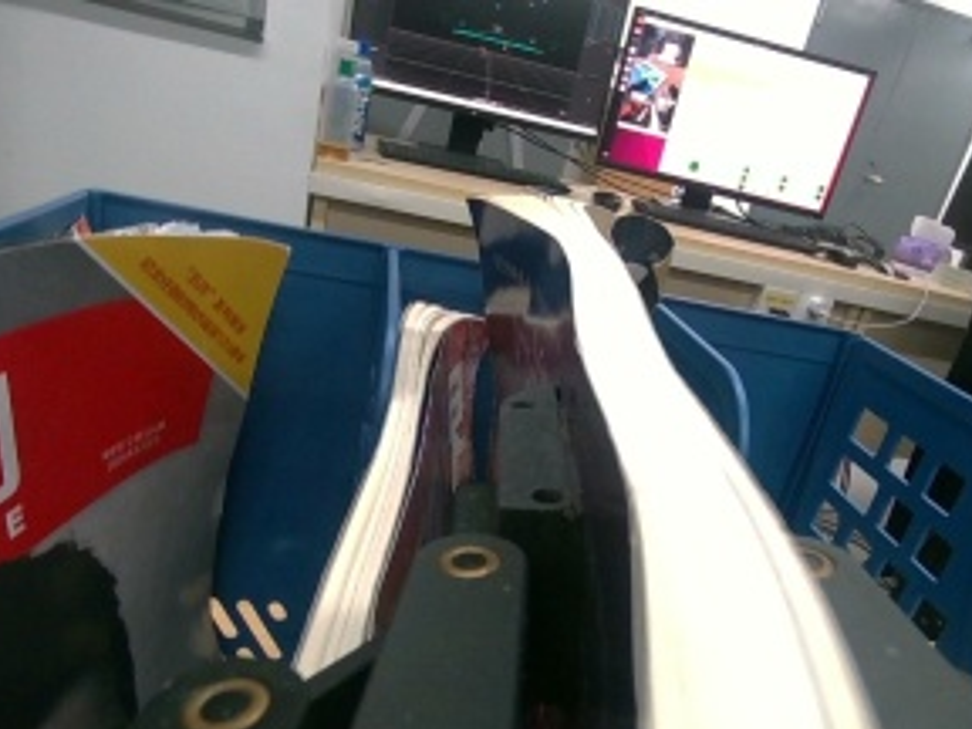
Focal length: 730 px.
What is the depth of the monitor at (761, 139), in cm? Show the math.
Actual span ~ 61.3 cm
Opposite edges: (612, 101), (844, 161)
Span in pixels = sqrt((844 - 612)**2 + (161 - 101)**2) = 240 px
Distance from the camera = focal length * actual span / span in pixels = 730 * 61.3 / 240 = 186.5 cm
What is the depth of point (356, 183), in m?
1.333
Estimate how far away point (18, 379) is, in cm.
14.1
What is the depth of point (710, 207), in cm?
188.6
